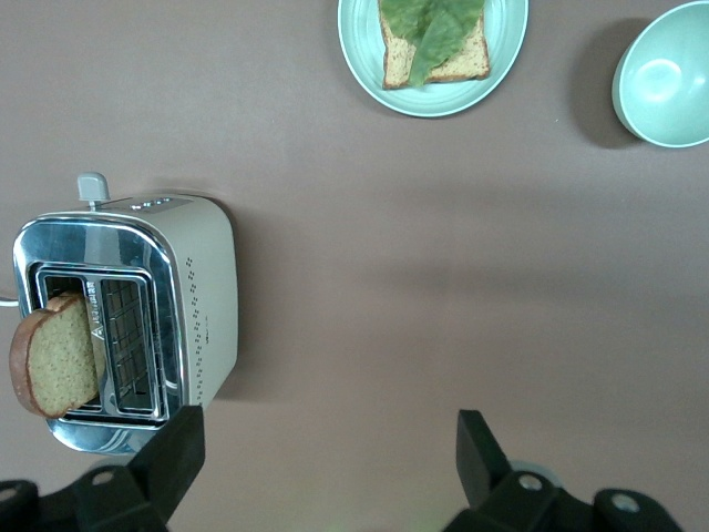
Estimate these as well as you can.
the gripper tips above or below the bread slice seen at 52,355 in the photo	below
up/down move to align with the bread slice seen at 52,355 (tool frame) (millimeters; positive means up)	-31
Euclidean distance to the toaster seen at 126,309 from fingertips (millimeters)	327
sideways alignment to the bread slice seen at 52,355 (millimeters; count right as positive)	-261
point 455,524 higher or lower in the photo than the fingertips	lower
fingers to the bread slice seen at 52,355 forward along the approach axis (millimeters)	210
